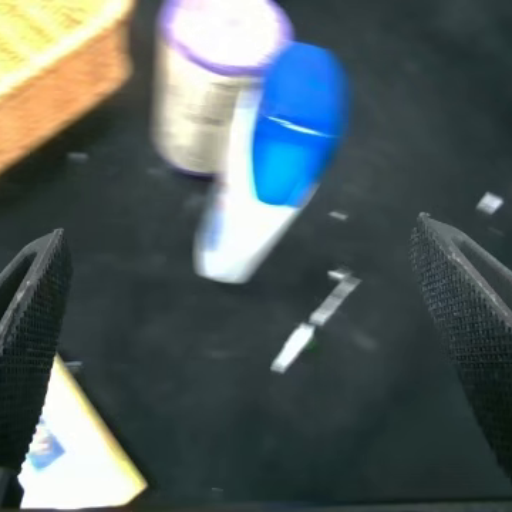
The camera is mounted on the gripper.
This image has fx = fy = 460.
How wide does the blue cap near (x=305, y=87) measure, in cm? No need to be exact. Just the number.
3
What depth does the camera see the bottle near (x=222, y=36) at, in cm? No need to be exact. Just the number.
23
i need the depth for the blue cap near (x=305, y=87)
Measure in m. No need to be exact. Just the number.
0.17
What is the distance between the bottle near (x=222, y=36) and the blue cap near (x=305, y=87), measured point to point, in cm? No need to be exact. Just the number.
9
